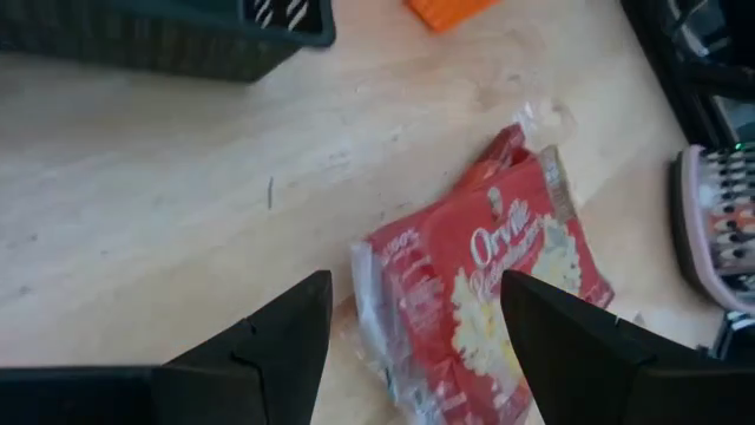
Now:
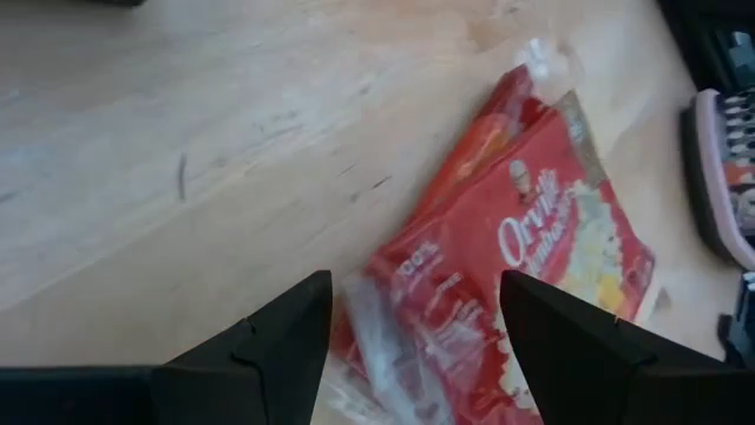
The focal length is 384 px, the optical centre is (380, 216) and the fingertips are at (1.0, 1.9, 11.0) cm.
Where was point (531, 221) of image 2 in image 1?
[500, 236]
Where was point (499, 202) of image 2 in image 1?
[475, 216]
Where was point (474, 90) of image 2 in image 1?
[477, 140]
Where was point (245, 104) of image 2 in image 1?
[313, 147]
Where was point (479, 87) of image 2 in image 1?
[481, 139]
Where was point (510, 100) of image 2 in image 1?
[504, 150]
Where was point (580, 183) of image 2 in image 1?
[550, 217]
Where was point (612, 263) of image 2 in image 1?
[571, 286]
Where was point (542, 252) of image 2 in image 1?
[507, 261]
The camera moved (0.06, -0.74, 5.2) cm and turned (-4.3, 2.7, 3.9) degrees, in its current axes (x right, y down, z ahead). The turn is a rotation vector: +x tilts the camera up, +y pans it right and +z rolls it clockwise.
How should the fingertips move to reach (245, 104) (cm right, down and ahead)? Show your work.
In image 1: (313, 147)
Lens distortion: small
With the camera's turn undone = (313, 147) rotated by (4.3, -2.7, -3.9) degrees = (287, 121)
Parallax in x = 287 − 245 = 42 px
Pixels from centre = 287 − 380 = -93 px
Depth = (focal length × move right − pixels from centre × move ahead) / parallax = (384 × 0.06 − (-93) × 5.2) / 42 = (23.04 − (-483.6)) / 42 = 506.64 / 42 = 12.1 cm
Right of the camera = (x − centre x) × depth / focal length = (245 − 380) × 12.1 / 384 = -4.3 cm
Down from the camera = (y − centre y) × depth / focal length = (104 − 216) × 12.1 / 384 = -3.5 cm
Offset = (right, down, depth) − fingertips = (-4.3, -3.5, 12.1) − (1.0, 1.9, 11.0) = (-5.3, -5.4, 1.1) cm
Between the fingers? no
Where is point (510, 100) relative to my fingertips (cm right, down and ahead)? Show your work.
In image 1: (504, 150)
Lens distortion: small
With the camera's turn undone = (504, 150) rotated by (4.3, -2.7, -3.9) degrees = (480, 113)
Parallax in x = 480 − 510 = -30 px
Pixels from centre = 480 − 380 = 100 px
Depth = (focal length × move right − pixels from centre × move ahead) / parallax = (384 × 0.06 − 100 × 5.2) / (-30) = (23.04 − 520) / (-30) = -496.96 / (-30) = 16.6 cm
Right of the camera = (x − centre x) × depth / focal length = (510 − 380) × 16.6 / 384 = 5.6 cm
Down from the camera = (y − centre y) × depth / focal length = (100 − 216) × 16.6 / 384 = -5.0 cm
Offset = (right, down, depth) − fingertips = (5.6, -5.0, 16.6) − (1.0, 1.9, 11.0) = (4.6, -6.9, 5.6) cm
Between the fingers? no
